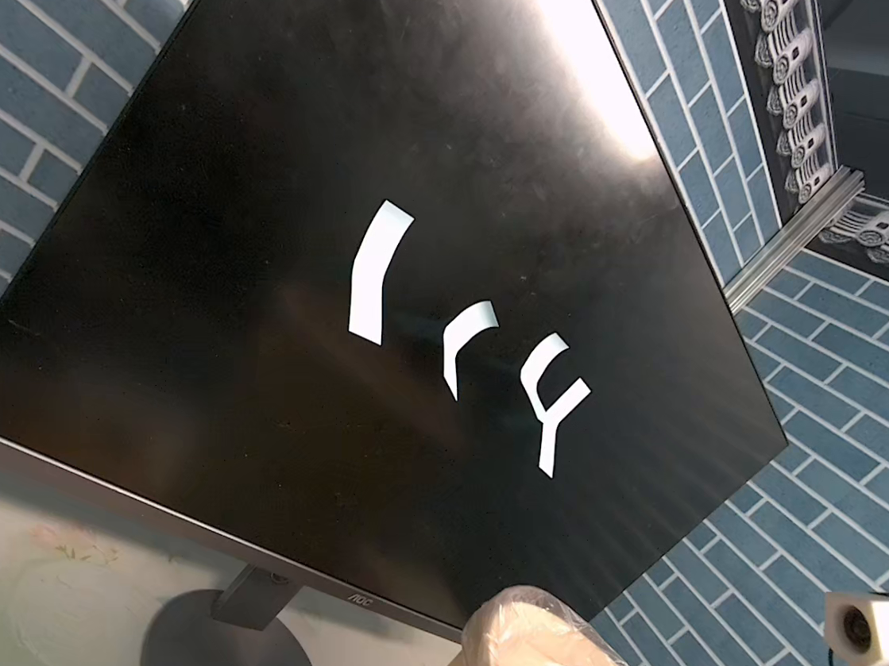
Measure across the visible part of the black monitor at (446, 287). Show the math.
Actual size ≈ 36.6 cm
Edge pixels: (264, 570), (608, 37)
Size in the image = √((608 - 264)² + (570 - 37)²) = 634 px
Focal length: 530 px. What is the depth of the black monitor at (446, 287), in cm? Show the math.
Distance from the camera = focal length · actual size / size in the image = 530 · 36.6 / 634 = 30.6 cm
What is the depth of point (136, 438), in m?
0.298
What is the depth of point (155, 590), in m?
0.524
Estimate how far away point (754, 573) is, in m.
0.742
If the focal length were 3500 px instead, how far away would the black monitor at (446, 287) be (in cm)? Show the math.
Distance from the camera = focal length · actual size / size in the image = 3500 · 36.6 / 634 = 202.1 cm
